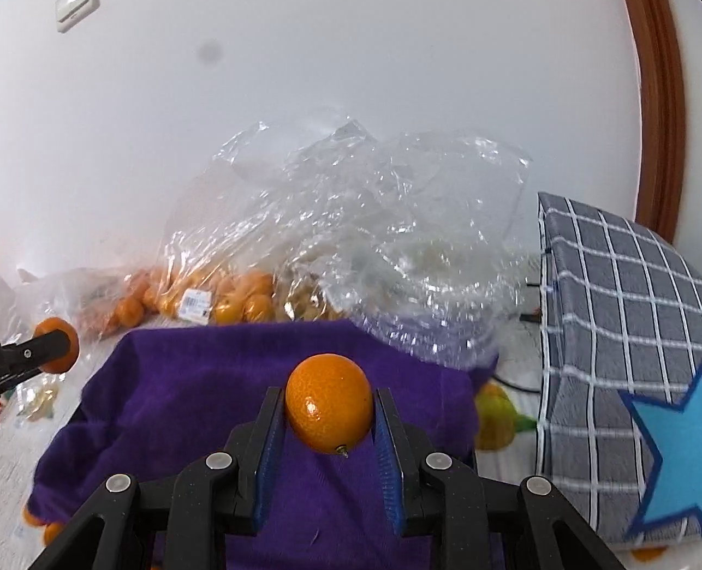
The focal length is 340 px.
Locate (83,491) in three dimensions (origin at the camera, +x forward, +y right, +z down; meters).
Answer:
(0.172, -0.222, 0.169)

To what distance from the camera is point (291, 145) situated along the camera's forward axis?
379 mm

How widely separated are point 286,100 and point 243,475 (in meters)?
0.397

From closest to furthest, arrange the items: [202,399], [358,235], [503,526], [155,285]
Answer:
[503,526] < [202,399] < [358,235] < [155,285]

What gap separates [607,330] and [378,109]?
0.331m

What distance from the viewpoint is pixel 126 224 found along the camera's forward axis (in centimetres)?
43.8

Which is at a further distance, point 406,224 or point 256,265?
point 256,265

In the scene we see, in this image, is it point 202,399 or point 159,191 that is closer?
point 202,399

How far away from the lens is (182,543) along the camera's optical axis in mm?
41

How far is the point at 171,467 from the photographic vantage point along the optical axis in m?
0.202

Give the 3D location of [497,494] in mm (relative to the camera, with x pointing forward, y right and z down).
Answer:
(64, 37, 50)

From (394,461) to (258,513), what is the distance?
36 millimetres

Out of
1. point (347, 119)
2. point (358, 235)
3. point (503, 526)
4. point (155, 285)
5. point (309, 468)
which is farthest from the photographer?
point (155, 285)

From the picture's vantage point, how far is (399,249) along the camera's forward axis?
0.296 metres

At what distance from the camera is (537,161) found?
1.228 ft

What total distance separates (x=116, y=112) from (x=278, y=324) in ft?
1.297

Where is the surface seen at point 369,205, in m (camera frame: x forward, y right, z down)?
(0.299, 0.017, -0.072)

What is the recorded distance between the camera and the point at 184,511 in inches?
1.98

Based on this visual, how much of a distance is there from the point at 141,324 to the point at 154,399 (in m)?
0.169

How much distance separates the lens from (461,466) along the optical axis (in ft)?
0.232

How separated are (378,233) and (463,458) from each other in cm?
20.5

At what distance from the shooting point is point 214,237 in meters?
0.383

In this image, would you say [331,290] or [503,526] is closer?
[503,526]
